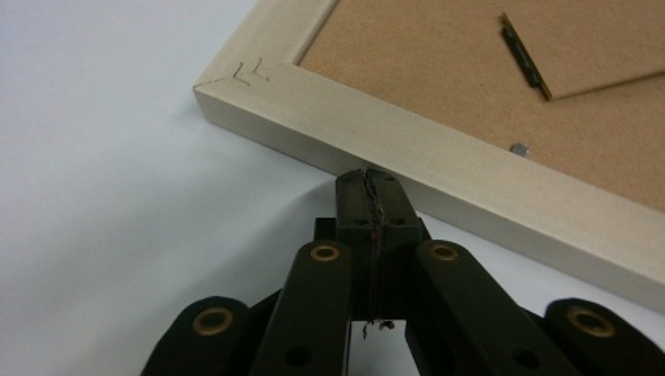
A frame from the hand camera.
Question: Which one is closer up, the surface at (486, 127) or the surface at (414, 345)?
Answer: The surface at (414, 345)

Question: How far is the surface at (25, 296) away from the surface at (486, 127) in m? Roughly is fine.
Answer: About 0.20 m

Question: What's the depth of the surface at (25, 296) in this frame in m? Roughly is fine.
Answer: About 0.12 m

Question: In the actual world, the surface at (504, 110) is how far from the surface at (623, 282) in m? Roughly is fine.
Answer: About 0.09 m

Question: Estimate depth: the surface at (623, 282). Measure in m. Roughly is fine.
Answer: About 0.13 m

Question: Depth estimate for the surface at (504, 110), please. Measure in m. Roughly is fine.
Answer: About 0.16 m

